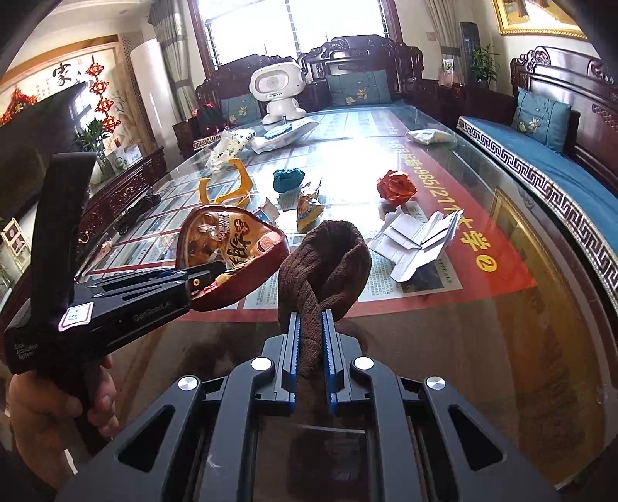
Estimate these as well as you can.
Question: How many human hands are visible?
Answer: One human hand is visible.

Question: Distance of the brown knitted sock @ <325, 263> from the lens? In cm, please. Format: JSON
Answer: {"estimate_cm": 13.4}

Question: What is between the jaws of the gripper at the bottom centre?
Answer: A brown knitted cloth item is between the jaws.

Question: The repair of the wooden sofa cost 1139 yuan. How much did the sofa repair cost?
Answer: The sofa repair cost 1139 yuan.

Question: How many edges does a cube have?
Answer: Twelve edges

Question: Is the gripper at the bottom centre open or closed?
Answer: Nearly closed

